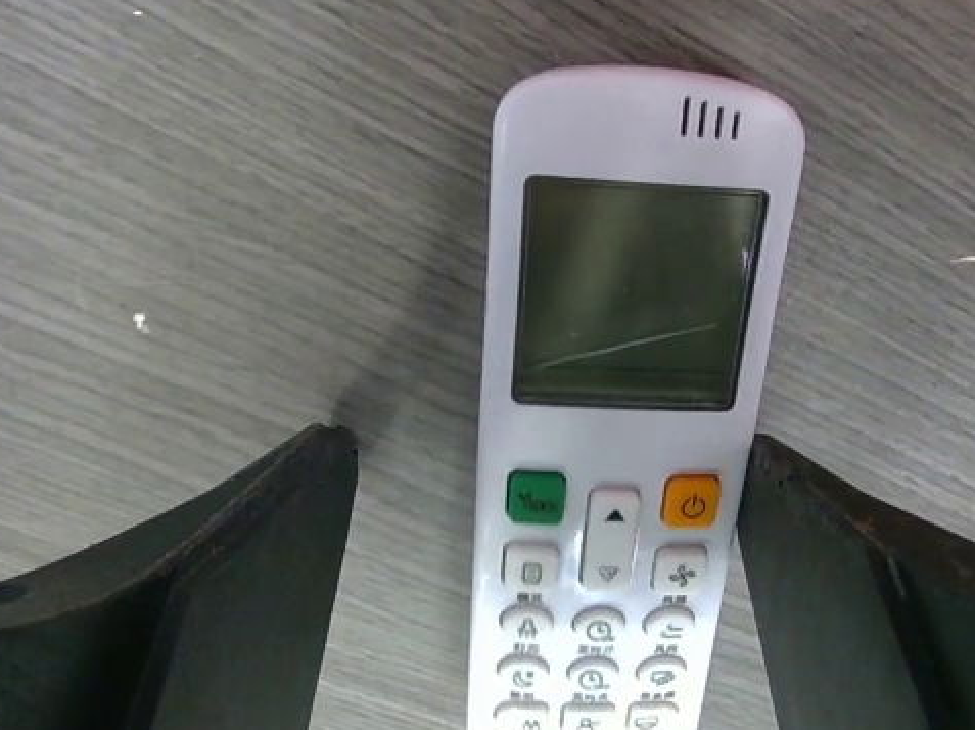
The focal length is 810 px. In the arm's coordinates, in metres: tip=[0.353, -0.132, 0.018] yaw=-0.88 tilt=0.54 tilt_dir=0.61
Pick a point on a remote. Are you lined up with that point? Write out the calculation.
Remote: at (642, 180)
Going straight down, the gripper lands at: (541, 452)
Error right in the image ≈ 0.014 m
Error up in the image ≈ 0.052 m
Image right, in the arm's axes = (cos(yaw), sin(yaw)) = (cos(-0.88), sin(-0.88)) = (0.637, -0.771)
Image up, in the arm's axes = (-sin(yaw), cos(yaw)) = (0.771, 0.637)
Move = error right * image right + error up * image up = 0.014 * (0.637, -0.771) + 0.052 * (0.771, 0.637) = (0.049, 0.022) m
New position = tip + move = (0.353, -0.132) + (0.049, 0.022) = (0.402, -0.110) m
Distance to move = sqrt(0.049^2 + 0.022^2) = 0.054 m
Lined up (within 0.02 m)? 0.054 >= 0.02, so no
